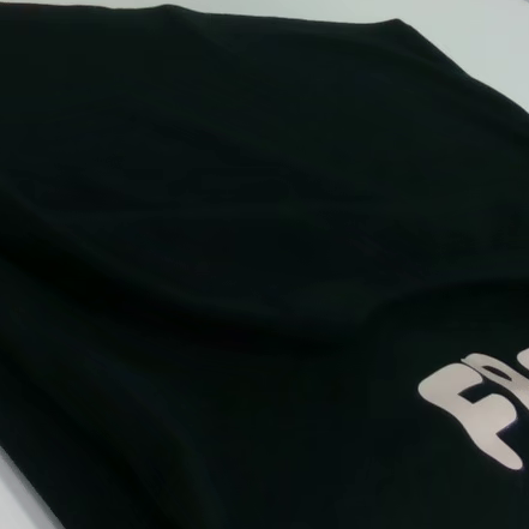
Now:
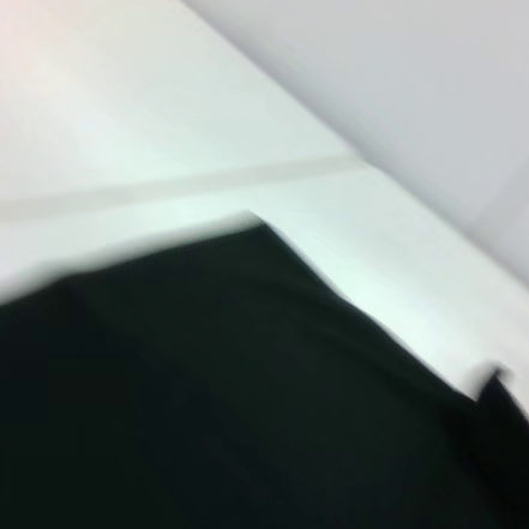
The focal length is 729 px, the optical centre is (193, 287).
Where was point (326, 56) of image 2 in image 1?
out of view
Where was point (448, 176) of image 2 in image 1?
out of view
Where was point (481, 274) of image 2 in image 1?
out of view
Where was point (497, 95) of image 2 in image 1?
out of view
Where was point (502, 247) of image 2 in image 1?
out of view
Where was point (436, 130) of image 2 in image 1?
out of view
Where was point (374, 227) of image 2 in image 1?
out of view
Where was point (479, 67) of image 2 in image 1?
out of view
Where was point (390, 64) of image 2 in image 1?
out of view
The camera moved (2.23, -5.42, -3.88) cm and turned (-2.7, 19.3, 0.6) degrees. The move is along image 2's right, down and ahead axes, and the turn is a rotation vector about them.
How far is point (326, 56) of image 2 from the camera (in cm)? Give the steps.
Same point in image 1: out of view, so can't triangulate
Depth by eye ≈ 92.0 cm
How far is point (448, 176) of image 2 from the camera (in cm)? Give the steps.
Same point in image 1: out of view, so can't triangulate
Depth by eye ≈ 87.0 cm
